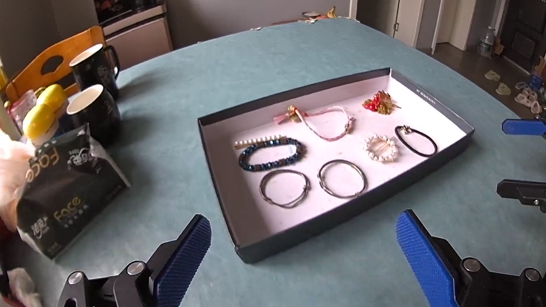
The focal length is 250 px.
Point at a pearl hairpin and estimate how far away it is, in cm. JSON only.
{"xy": [385, 141], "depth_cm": 29.0}
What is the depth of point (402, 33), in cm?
225.6
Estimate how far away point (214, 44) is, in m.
0.547
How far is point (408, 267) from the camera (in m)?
0.183
